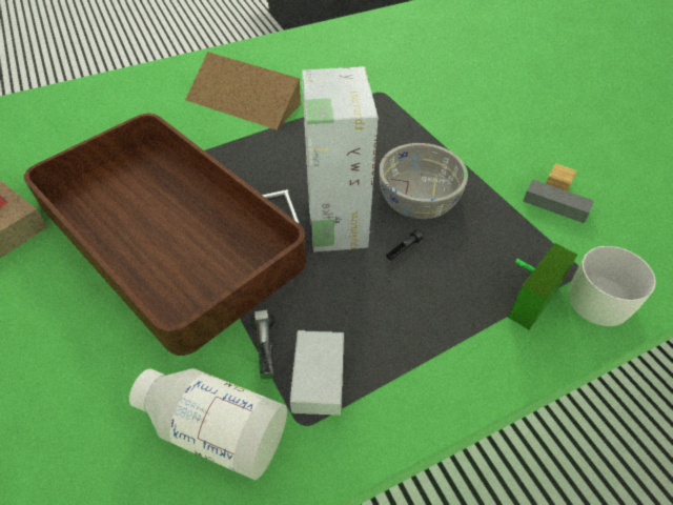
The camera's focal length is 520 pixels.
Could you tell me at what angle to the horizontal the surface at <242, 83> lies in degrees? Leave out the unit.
31
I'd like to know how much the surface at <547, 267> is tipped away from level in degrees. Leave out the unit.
0
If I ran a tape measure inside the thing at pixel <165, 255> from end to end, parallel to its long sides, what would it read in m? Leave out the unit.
0.27
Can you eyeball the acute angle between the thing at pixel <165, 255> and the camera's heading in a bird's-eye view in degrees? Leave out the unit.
45
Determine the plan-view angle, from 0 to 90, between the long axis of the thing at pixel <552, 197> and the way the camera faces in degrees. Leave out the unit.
60
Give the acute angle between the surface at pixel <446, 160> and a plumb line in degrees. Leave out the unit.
7
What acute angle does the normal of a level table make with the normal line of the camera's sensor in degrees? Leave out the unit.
40
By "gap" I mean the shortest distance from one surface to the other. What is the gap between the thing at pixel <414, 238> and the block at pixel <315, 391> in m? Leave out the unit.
0.11
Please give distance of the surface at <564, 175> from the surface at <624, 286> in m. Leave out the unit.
0.14
